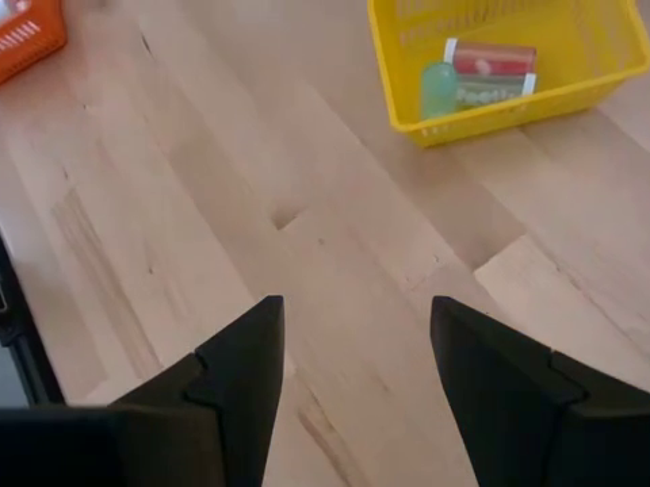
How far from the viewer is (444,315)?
9.6cm

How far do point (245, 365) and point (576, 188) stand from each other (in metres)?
0.295

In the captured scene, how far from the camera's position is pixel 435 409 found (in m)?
0.286

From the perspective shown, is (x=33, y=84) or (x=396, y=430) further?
(x=33, y=84)

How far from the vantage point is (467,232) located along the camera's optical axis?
12.12 inches

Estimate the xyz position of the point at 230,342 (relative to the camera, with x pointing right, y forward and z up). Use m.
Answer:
(-0.017, 0.078, -0.018)

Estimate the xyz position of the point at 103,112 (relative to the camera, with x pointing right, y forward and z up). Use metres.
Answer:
(-0.219, 0.429, 0.129)

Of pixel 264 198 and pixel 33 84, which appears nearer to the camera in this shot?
pixel 264 198

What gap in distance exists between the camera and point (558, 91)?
26.4 cm

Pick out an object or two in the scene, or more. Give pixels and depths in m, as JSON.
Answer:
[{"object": "green tube", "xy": [438, 89], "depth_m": 0.299}, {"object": "red tube", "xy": [494, 60], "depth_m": 0.312}]

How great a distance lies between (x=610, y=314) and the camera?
0.272 m

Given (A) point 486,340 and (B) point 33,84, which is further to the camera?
(B) point 33,84

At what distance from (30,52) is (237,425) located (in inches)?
21.13

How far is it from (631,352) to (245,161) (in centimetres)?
30.5

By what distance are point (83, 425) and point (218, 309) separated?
0.320 m

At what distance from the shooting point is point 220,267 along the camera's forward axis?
354 millimetres

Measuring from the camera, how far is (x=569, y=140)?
305 millimetres

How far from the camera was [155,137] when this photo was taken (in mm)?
404
